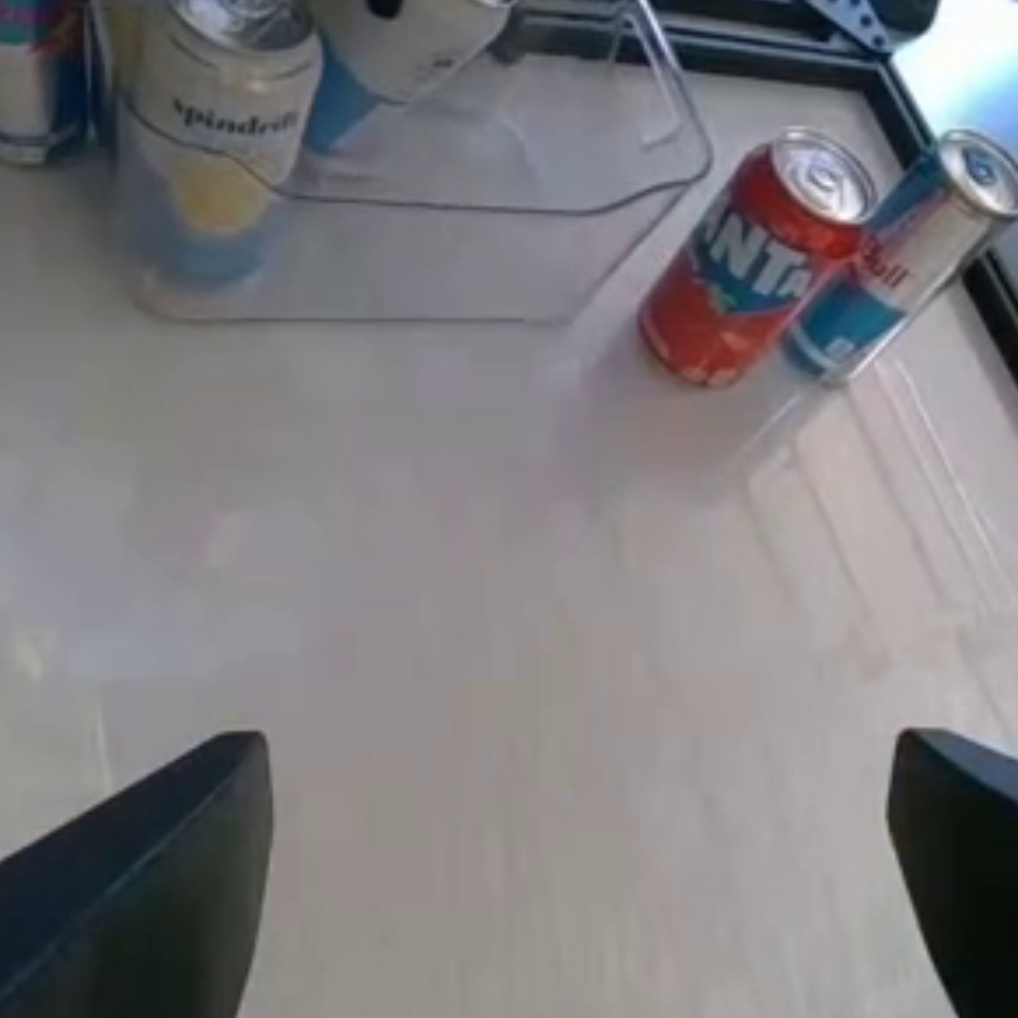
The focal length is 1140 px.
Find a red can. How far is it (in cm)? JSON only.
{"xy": [774, 236], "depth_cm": 50.1}
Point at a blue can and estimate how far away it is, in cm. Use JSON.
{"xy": [36, 19], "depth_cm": 43.5}
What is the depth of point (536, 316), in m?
0.571
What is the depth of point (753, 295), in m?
0.527
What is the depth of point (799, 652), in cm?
53.3
